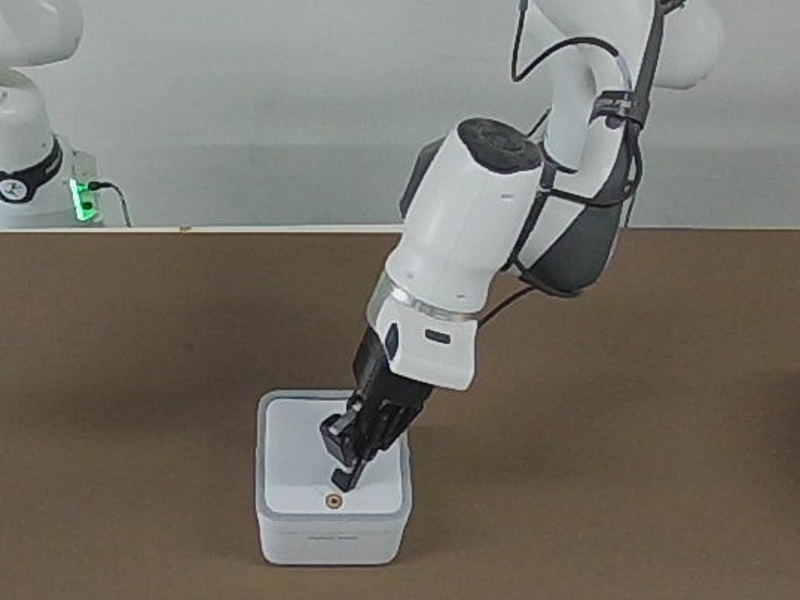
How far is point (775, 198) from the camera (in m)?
2.067
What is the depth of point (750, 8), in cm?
168.9
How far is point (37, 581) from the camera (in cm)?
94.1
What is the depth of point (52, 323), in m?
1.144
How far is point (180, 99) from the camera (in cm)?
179.9
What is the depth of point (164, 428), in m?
1.054
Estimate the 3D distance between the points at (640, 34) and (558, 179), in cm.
13.4
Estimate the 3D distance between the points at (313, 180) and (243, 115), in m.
0.221
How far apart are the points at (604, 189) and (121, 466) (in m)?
0.582
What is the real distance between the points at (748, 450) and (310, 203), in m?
1.221
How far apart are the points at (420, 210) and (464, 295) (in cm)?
7.5
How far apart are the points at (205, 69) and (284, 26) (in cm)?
17.7
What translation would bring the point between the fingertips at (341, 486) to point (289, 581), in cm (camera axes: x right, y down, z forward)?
-5.1, 10.5, 7.2
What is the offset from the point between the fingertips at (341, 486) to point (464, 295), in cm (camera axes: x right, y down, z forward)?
9.1, -16.3, -15.9
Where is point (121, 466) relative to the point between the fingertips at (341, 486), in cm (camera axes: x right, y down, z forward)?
-24.1, -0.9, 14.9
